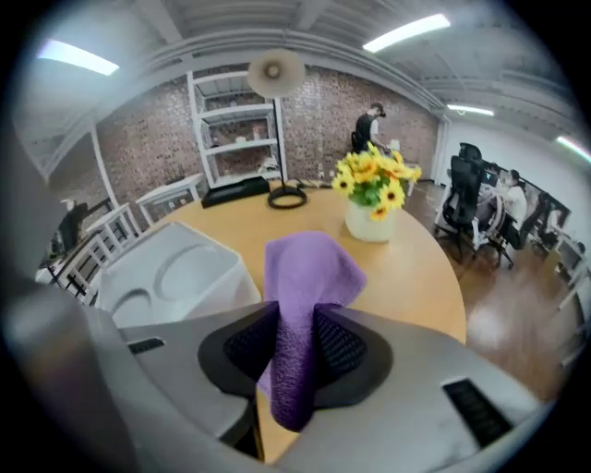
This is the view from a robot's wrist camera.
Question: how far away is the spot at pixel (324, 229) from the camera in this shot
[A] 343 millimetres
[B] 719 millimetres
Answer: A

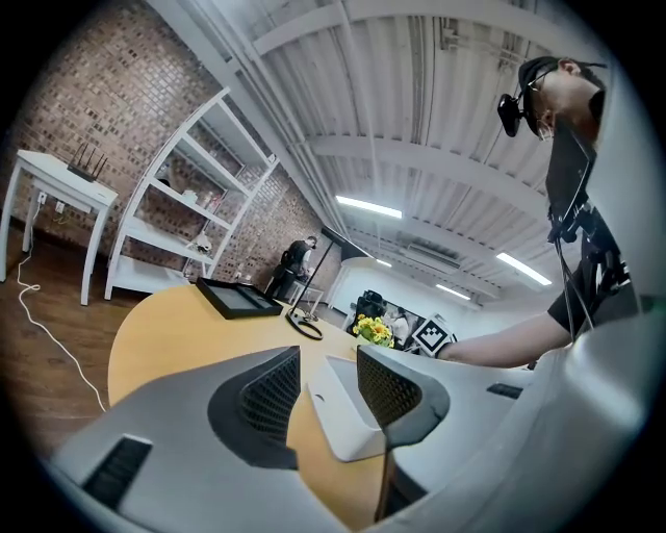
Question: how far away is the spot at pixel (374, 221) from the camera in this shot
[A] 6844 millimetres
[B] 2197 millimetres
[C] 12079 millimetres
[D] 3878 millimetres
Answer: D

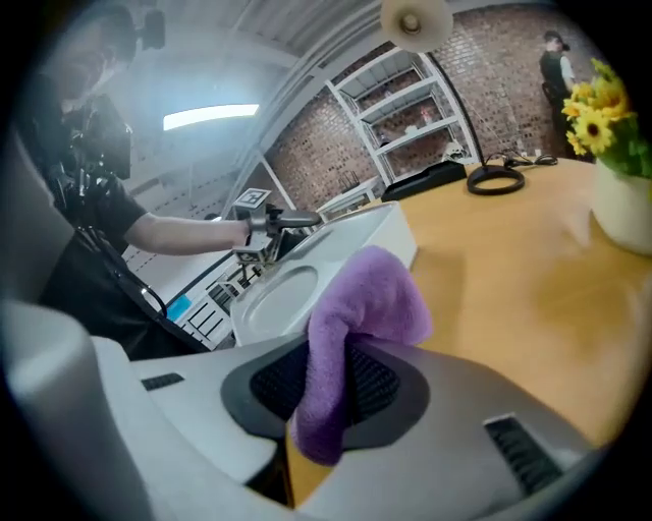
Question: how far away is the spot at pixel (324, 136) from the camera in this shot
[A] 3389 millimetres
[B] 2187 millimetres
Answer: B

